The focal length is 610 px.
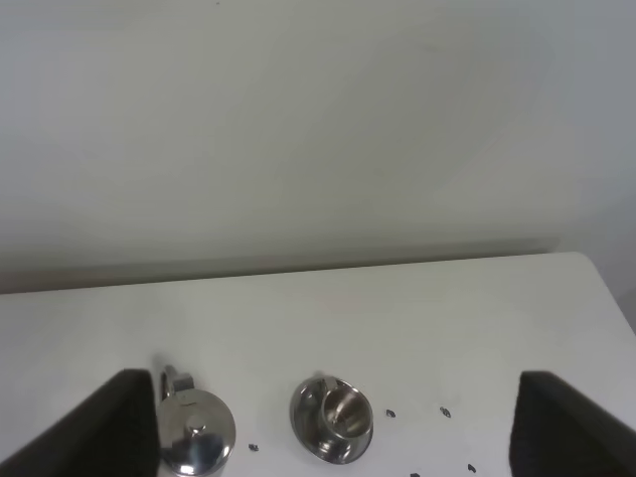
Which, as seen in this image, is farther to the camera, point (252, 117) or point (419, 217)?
point (419, 217)

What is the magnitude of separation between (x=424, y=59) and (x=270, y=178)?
0.211m

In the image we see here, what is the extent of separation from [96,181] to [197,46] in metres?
0.193

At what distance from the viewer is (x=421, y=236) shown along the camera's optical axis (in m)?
0.896

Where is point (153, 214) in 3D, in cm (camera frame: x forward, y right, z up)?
(69.0, -18.5, 2.7)

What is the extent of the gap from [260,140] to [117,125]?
14.1cm

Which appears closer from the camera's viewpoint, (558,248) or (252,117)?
(252,117)

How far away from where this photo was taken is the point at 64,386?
594 millimetres

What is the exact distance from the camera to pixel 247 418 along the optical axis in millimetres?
643

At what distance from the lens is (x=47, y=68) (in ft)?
1.631

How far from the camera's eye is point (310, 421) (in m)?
0.648

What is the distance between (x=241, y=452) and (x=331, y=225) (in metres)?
0.313

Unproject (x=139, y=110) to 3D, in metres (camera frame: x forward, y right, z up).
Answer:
(0.557, -0.162, 0.116)

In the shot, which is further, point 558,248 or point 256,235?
point 558,248

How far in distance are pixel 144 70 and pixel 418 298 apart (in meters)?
0.468

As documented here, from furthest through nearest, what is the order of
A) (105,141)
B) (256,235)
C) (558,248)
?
1. (558,248)
2. (256,235)
3. (105,141)

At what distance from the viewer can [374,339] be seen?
758 mm

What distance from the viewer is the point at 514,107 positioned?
2.270 ft

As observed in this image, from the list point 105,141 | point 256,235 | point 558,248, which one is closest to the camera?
point 105,141

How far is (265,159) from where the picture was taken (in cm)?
65.8

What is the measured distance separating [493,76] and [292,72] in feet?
0.722

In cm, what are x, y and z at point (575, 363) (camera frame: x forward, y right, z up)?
(85.6, 35.5, -17.3)

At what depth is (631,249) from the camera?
1125 millimetres
